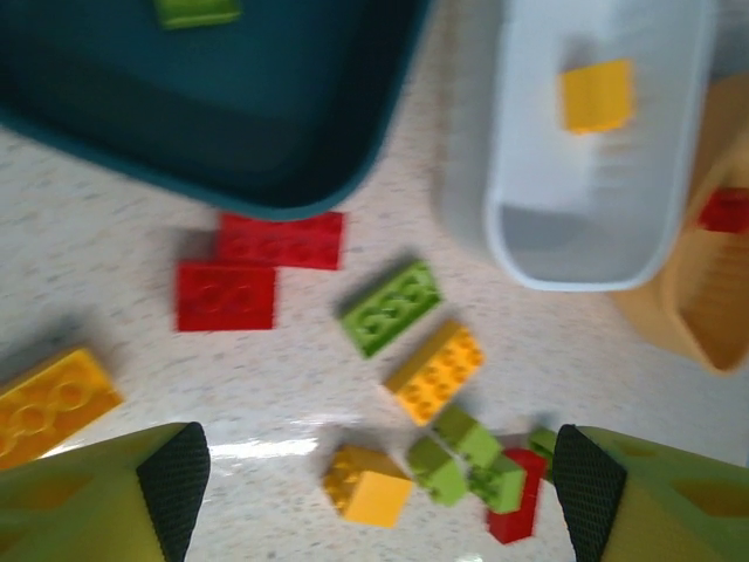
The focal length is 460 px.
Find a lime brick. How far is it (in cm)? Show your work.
Pixel: (390, 308)
Endpoints: (352, 338), (433, 278)
Span in pixels = √((433 − 352)² + (338 − 278)²) = 101 px
Physical span ≈ 6.3 cm
Distance from the camera = focal length × physical span / span in pixels = 460 × 6.3 / 101 = 28.7 cm
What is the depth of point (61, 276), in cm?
20.4
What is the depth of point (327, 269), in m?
0.242
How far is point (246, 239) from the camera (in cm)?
22.0
